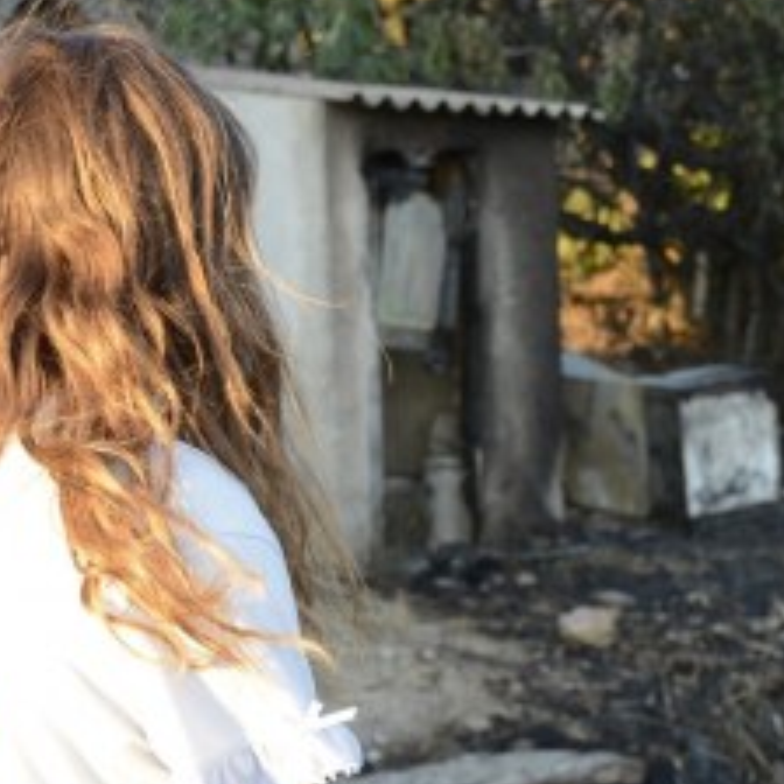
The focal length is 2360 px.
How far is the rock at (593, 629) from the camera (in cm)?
735.2
